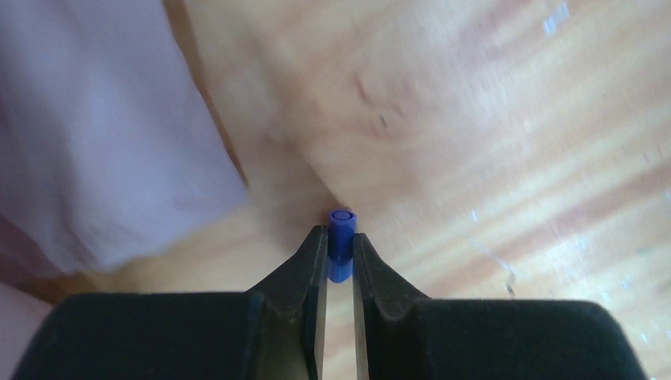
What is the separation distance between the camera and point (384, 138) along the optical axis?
13.6 centimetres

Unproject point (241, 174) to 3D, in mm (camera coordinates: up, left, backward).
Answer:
(8, 41, -142)

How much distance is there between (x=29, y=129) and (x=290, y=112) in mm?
89

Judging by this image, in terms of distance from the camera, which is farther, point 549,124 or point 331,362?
point 331,362

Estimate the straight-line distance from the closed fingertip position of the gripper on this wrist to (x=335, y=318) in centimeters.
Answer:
5.7

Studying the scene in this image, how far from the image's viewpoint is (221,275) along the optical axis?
0.545 feet

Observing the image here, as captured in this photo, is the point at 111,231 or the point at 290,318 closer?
the point at 290,318

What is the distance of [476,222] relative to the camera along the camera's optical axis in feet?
0.506

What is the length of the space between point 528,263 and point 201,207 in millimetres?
152

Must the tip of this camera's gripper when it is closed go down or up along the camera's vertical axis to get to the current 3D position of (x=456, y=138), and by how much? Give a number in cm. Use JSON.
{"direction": "up", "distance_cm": 4.0}

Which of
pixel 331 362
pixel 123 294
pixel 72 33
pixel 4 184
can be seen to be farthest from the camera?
pixel 331 362

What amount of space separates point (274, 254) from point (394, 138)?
77 mm

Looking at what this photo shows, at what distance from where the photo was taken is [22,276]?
144 mm

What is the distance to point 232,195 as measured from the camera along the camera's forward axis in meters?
0.138

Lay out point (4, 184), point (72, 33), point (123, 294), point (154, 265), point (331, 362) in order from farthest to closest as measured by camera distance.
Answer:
point (331, 362) > point (154, 265) > point (4, 184) > point (72, 33) > point (123, 294)

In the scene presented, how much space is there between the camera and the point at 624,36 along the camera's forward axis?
4.71 inches

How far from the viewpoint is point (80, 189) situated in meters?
0.123

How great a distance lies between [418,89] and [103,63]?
0.104 m

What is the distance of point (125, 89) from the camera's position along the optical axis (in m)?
0.106

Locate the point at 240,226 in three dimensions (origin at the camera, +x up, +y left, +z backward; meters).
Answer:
(-0.015, 0.045, -0.153)

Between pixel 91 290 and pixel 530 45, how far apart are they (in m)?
0.222

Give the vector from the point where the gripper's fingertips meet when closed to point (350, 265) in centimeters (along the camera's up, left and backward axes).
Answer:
(-1.3, -0.4, 0.0)

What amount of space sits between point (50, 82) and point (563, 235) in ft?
0.691

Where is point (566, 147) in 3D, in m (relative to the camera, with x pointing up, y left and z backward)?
(0.019, -0.092, -0.138)

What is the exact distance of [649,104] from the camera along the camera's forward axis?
131 millimetres

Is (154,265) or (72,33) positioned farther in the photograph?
(154,265)

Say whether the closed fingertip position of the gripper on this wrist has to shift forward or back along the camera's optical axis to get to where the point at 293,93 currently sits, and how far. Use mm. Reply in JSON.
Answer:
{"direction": "back", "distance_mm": 22}
